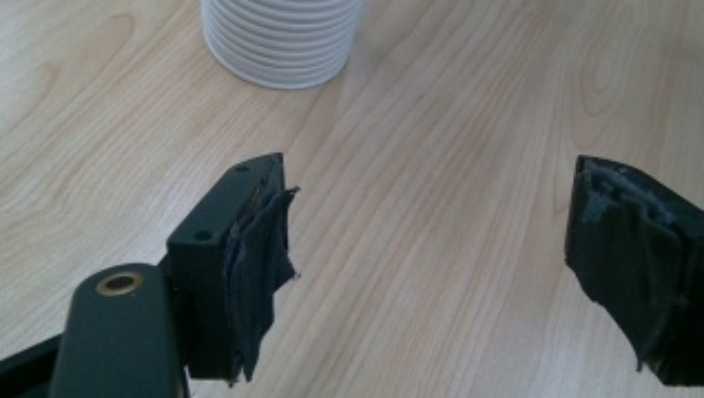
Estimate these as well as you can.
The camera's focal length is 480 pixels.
Is the point at x=67, y=49 less than 480 millimeters from the camera?
Answer: Yes
Is the point at x=598, y=18 less than 520 millimeters from the camera?
Answer: Yes
Is the point at x=222, y=158 less than 460 millimeters from the camera?
Answer: Yes
Is the point at x=244, y=231 less than 50 millimeters from the camera?
Answer: No
Is the point at x=27, y=58 less than 99 millimeters from the camera?
Answer: No
Is the point at x=519, y=195 less than 100 millimeters from the camera?
Answer: No
what is distance of the point at x=96, y=299 to the camera
[millimeters]
Answer: ~68 millimeters
